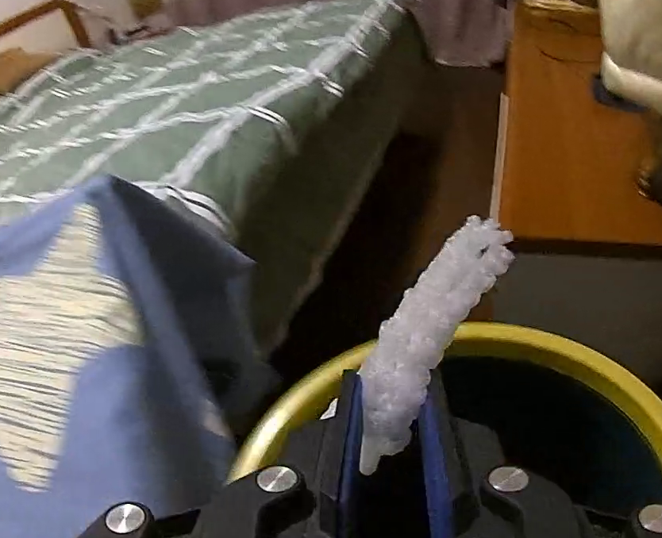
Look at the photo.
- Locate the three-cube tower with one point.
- Can't see any three-cube tower
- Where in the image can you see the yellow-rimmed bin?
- (x=633, y=397)
